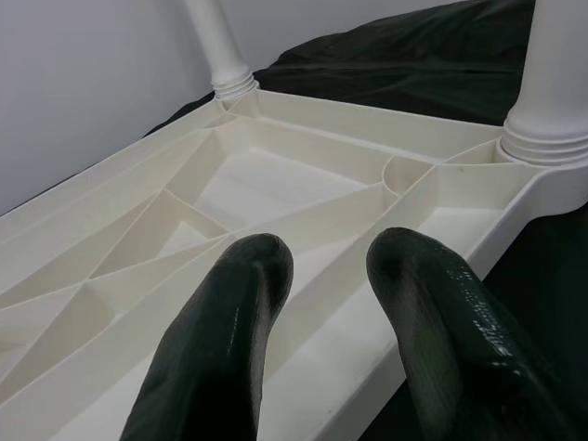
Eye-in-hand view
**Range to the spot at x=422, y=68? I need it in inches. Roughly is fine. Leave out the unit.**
18

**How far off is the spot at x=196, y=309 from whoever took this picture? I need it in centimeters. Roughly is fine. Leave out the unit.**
7

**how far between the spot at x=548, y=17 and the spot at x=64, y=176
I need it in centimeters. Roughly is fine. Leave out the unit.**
45

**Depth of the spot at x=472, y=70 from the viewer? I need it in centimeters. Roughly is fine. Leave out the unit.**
41

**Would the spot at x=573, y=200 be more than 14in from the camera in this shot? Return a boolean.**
False

